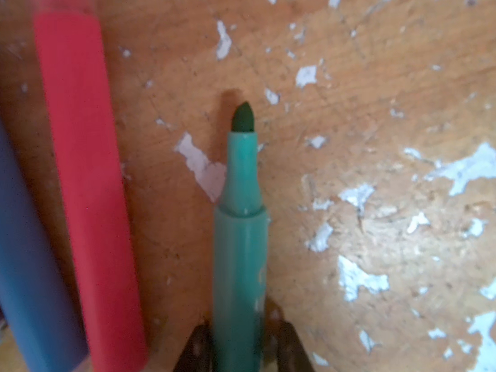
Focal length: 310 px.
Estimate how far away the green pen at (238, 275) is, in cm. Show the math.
Actual size: about 1.4 cm
Edges: (213, 275), (265, 275)
Size in the image = 265 - 213 = 52 px
Depth = focal length * actual size / size in the image = 310 * 1.4 / 52 = 8.3 cm
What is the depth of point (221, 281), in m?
0.08
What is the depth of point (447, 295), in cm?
9.3
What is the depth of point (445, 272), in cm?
9.1
